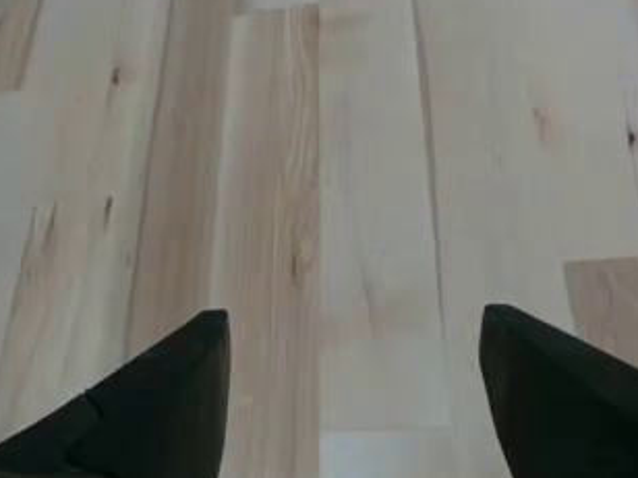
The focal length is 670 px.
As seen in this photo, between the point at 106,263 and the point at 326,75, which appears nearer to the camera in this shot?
the point at 106,263

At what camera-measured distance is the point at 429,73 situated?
28.8cm

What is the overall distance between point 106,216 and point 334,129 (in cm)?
10.5

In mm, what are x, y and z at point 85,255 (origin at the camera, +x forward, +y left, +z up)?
(279, 98, -7)

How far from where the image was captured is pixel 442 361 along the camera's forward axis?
23.2 cm

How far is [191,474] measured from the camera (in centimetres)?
8.2

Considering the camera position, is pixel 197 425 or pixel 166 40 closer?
pixel 197 425

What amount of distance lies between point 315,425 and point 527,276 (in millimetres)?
90

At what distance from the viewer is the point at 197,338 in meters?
0.09

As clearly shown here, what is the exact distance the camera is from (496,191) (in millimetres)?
257

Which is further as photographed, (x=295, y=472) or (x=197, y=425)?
(x=295, y=472)

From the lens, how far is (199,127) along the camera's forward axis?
29.9cm

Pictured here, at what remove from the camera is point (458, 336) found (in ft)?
0.77

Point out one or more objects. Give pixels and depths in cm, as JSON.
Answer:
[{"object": "striped wooden counter", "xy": [328, 90], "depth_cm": 29.4}]

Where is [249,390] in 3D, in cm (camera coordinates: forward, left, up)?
(24.0, 2.5, -5.4)

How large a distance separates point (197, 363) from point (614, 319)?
18.4 cm

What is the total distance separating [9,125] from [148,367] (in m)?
0.28

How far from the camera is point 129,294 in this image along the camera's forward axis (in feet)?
0.87
